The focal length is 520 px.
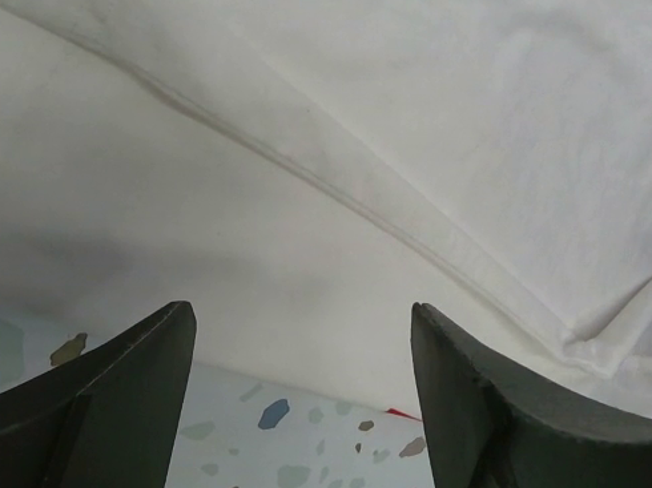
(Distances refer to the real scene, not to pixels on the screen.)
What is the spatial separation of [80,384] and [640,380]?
513 millimetres

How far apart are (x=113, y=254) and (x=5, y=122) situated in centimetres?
5.0

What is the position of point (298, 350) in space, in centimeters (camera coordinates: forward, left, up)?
(22.4, 1.2, -4.5)

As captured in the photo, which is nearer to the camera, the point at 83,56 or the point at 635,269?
the point at 83,56

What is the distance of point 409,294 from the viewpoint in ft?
0.84

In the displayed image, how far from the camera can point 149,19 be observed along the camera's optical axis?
6.03 inches

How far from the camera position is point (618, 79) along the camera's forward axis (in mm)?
311

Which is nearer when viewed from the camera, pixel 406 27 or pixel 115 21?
pixel 115 21

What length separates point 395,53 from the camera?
21.0 cm

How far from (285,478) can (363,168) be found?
14.6cm

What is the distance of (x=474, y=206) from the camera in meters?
0.27

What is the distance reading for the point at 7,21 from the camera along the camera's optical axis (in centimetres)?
13.4

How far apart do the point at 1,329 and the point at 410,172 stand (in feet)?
0.54

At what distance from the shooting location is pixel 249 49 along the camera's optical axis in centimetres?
17.4

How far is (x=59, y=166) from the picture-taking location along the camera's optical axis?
0.15 metres

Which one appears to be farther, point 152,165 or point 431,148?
point 431,148

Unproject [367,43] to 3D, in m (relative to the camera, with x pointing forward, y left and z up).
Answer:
(0.200, -0.016, 0.079)

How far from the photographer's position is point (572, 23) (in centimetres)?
27.1

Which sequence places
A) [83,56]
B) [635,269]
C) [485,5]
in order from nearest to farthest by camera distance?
[83,56]
[485,5]
[635,269]

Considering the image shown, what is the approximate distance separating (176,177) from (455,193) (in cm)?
14.0

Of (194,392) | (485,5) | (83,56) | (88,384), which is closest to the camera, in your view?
(88,384)

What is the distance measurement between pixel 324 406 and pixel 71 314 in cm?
12.3

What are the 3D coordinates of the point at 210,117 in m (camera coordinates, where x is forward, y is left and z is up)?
(0.173, 0.039, 0.042)
